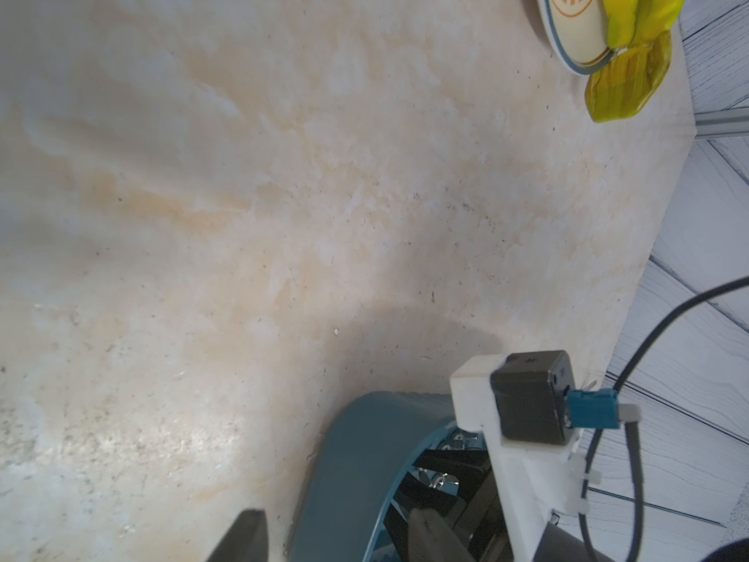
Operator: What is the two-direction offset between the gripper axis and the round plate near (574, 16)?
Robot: 0.180 metres to the right / 0.153 metres up
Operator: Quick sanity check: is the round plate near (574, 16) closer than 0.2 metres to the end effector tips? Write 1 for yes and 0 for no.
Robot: 0
